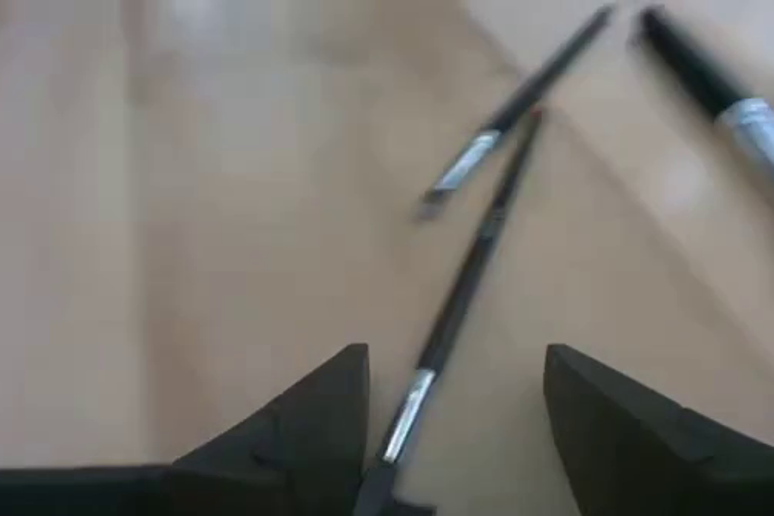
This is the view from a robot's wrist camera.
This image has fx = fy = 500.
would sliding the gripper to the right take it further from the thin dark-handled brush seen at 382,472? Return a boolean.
true

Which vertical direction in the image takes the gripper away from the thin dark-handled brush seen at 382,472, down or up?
up

